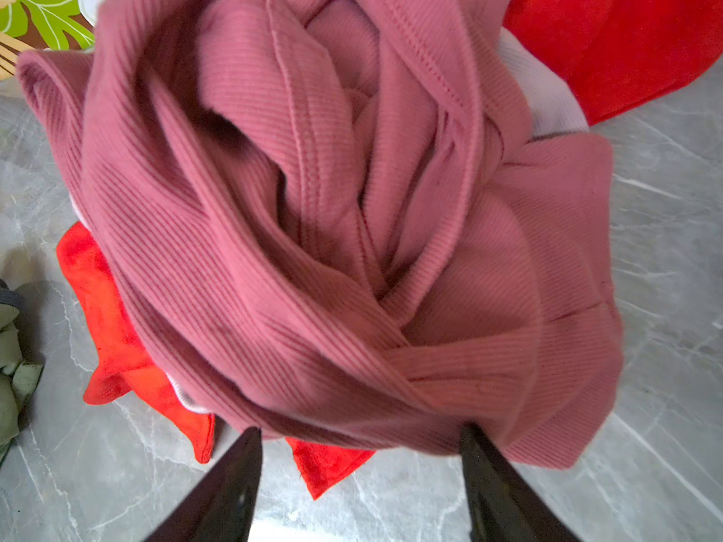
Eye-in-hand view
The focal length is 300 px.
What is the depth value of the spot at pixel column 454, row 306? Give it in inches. Somewhere near 3.8 inches.
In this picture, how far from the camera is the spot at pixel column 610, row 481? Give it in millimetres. The camera is 154 millimetres from the spot at pixel column 610, row 481.
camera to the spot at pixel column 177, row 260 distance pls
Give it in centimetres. It's 8.4 centimetres away.
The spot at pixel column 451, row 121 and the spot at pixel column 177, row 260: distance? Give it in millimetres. It's about 95 millimetres.
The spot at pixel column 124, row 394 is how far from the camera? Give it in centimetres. 24.7 centimetres from the camera.
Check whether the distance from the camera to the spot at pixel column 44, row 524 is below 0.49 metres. yes
